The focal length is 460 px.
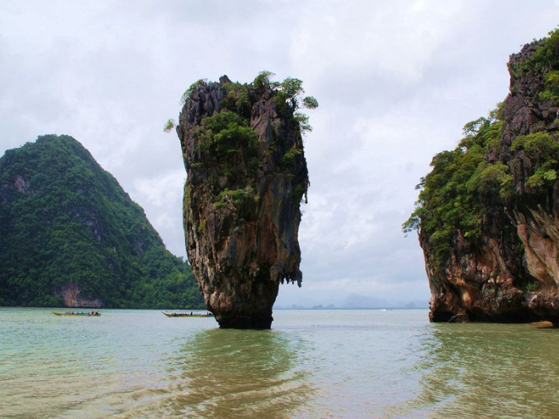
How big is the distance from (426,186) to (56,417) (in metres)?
32.6

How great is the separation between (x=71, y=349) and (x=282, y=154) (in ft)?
52.6

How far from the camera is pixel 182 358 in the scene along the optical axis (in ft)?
43.7

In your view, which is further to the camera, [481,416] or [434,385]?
[434,385]

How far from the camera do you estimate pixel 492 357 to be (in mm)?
13071

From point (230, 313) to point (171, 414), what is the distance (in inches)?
754

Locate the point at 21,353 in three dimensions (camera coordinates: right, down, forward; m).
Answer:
(-8.04, 4.48, 14.37)

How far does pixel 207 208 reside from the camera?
25.9m

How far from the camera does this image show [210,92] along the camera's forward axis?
28.5m

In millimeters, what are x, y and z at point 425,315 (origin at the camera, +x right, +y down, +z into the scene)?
(23430, 17093, 73637)

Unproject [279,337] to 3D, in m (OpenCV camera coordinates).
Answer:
(0.00, 5.89, 21.16)

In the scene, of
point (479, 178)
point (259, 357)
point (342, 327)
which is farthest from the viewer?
point (342, 327)

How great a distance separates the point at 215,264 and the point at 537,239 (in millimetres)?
16445

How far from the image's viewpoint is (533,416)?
6.75 m

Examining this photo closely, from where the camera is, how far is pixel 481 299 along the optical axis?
29667 mm

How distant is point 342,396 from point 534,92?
21.9 metres

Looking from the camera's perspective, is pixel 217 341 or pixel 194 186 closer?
pixel 217 341

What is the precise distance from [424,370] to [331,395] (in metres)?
3.86

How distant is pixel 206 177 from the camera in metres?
26.6

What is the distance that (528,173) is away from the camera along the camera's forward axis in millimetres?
21318

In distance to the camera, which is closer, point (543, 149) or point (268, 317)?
point (543, 149)

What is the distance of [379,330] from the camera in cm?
2757

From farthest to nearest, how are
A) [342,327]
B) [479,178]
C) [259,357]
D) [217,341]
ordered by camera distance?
1. [342,327]
2. [479,178]
3. [217,341]
4. [259,357]
